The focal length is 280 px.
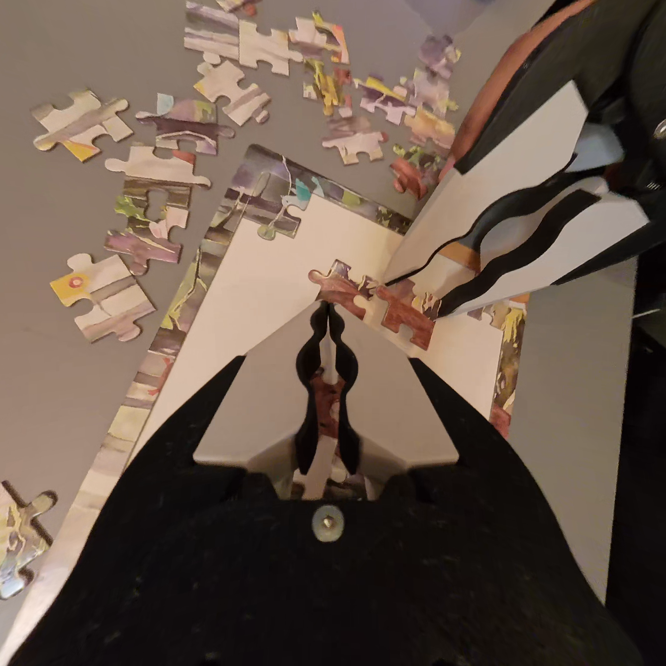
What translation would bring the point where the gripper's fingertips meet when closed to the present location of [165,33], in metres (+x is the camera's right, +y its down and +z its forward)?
(-0.100, -0.164, 0.014)

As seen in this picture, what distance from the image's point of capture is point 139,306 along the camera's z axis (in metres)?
0.14

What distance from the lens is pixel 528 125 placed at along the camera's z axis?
0.336ft

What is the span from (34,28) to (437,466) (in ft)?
0.91

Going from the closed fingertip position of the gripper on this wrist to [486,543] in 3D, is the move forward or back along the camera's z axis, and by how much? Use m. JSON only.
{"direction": "back", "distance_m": 0.105}

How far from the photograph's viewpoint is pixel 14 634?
0.358ft

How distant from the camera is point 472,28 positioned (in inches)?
9.49

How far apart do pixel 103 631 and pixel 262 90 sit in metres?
0.24

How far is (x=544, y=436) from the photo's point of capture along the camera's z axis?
0.19 meters

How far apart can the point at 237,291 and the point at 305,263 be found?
0.140 feet

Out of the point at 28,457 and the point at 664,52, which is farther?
the point at 28,457

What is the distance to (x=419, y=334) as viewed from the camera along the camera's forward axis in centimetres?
16.9

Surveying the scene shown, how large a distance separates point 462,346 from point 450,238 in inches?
3.22

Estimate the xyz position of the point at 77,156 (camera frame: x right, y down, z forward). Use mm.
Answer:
(-131, -90, 143)

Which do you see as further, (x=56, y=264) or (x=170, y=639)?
(x=56, y=264)

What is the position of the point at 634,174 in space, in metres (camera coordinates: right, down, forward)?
(0.119, -0.063, 0.111)

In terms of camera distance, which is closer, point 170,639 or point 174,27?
point 170,639

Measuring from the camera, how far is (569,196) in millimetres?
126

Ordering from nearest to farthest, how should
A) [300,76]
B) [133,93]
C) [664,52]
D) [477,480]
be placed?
1. [477,480]
2. [664,52]
3. [133,93]
4. [300,76]

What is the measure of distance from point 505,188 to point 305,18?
201mm

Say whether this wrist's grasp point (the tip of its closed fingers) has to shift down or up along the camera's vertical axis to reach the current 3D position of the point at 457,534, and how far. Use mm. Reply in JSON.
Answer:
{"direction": "down", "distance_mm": 50}

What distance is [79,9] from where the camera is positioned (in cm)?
15.5

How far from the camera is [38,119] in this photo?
0.463 ft

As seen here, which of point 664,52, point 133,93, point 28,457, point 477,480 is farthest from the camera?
point 133,93

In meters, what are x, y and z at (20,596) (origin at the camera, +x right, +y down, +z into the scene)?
(-0.125, 0.105, 0.111)

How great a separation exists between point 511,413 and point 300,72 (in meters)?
0.27

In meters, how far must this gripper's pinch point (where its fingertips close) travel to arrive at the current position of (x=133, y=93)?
0.16
